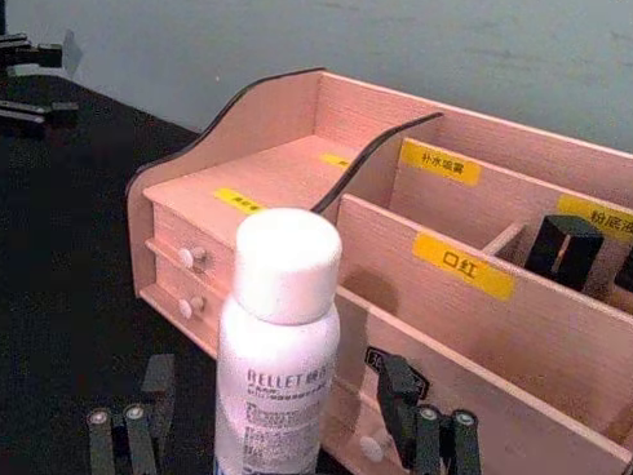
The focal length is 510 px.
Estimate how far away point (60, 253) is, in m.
0.41
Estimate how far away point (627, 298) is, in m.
0.22
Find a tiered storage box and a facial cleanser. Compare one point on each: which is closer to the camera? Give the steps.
Tiered storage box: at (270, 178), depth ≈ 35.2 cm
Facial cleanser: at (275, 351), depth ≈ 16.4 cm
Compare the depths: 16.4 < 35.2
Closer: facial cleanser
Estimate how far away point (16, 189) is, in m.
0.50
